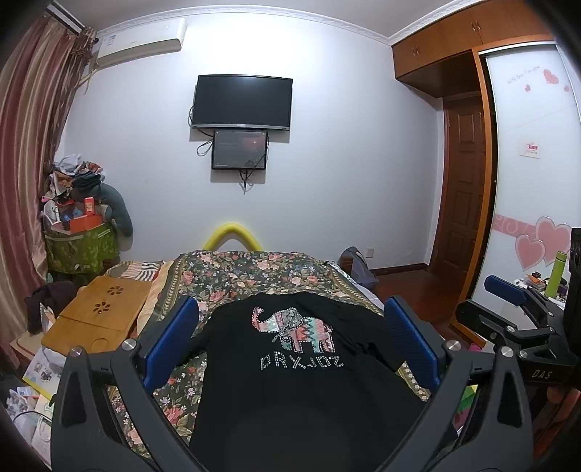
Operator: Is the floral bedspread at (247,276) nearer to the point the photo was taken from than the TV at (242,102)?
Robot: Yep
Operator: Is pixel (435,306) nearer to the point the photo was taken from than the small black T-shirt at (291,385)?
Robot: Nope
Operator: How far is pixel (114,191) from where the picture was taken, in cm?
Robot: I'd say 124.4 centimetres.
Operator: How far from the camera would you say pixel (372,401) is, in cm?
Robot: The depth is 28.6 centimetres.
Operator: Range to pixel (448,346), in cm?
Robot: Depth: 6.5 centimetres.
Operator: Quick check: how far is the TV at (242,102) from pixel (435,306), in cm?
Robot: That's roughly 224.5 centimetres.
